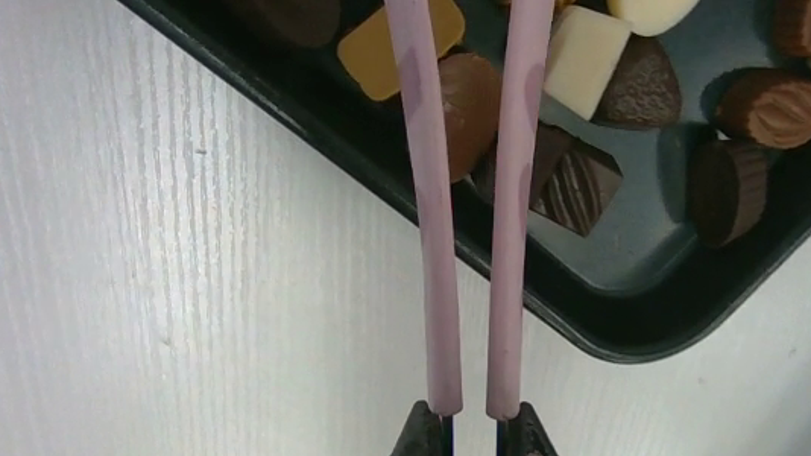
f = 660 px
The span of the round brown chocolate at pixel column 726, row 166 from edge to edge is 2.5 cm.
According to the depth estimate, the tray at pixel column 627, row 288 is 24.0 cm from the camera.
